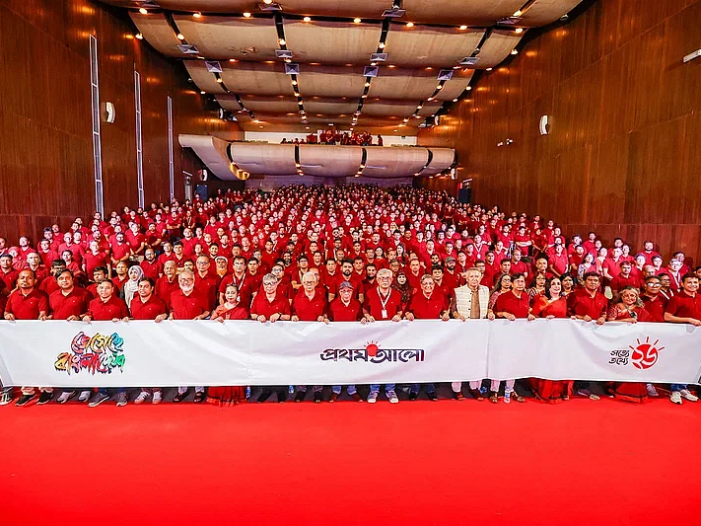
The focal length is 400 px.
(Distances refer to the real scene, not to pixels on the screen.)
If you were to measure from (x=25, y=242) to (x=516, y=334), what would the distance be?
33.3ft

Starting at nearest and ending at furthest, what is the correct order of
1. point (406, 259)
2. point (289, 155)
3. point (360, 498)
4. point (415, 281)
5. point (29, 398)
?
1. point (360, 498)
2. point (29, 398)
3. point (415, 281)
4. point (406, 259)
5. point (289, 155)

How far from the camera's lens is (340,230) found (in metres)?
11.8

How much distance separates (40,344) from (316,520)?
402 cm

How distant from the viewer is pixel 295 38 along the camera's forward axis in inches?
619

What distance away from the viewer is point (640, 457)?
158 inches

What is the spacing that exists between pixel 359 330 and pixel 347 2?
12032 mm

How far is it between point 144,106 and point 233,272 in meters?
13.5

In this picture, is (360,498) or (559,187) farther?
(559,187)

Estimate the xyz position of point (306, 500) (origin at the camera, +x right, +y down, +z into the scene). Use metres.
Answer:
(-0.37, 1.96, 3.32)

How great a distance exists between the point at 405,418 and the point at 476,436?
2.64 feet

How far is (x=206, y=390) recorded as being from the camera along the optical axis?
17.7 feet

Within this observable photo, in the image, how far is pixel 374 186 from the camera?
31.3m

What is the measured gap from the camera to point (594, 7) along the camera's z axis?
1228 centimetres

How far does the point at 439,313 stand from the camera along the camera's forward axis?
554 centimetres

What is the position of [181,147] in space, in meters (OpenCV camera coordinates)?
(-8.89, -6.08, 21.16)

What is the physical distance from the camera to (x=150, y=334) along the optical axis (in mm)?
4897

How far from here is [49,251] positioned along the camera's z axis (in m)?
8.73

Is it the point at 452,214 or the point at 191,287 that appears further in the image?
the point at 452,214

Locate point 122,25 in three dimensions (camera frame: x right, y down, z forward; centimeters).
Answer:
(-837, -872, 1471)

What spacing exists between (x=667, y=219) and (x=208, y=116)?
24.7m

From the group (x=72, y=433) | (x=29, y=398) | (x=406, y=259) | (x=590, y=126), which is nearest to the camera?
(x=72, y=433)

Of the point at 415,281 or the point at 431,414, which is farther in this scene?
the point at 415,281
